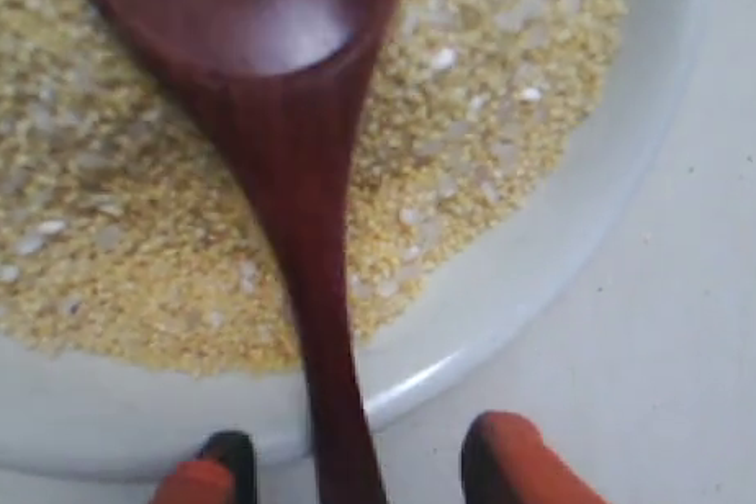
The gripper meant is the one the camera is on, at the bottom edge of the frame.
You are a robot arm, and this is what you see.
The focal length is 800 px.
Q1. What planar nudge makes the fingers point straight at the small white bowl located at column 524, row 306?
[A] right 2.6 centimeters, then up 2.2 centimeters [B] right 2.6 centimeters, then down 2.2 centimeters [C] left 2.6 centimeters, then down 2.2 centimeters [D] left 2.6 centimeters, then up 2.2 centimeters
A1. [A]

Q2. What is the forward (approach-axis) distance from the jaw tips to the dark reddish-brown wooden spoon located at column 303, row 190 (centimetres)?
A2. 0.6 centimeters

Q3. does the gripper need to shift left to line up with the yellow grain located at column 2, row 207
[A] No [B] Yes
A3. [B]

